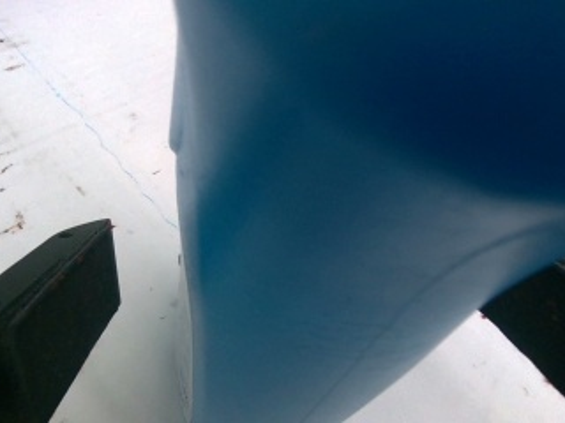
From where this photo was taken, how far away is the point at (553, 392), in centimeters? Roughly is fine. It's roughly 18 centimeters from the lens.
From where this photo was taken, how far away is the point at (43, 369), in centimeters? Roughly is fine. It's roughly 6 centimeters from the lens.
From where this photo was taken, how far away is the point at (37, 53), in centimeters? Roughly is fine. It's roughly 25 centimeters from the lens.
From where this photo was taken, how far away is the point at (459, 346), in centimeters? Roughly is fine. It's roughly 18 centimeters from the lens.
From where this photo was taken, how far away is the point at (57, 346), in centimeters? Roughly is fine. It's roughly 6 centimeters from the lens.
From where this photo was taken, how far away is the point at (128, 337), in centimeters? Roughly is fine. It's roughly 15 centimeters from the lens.
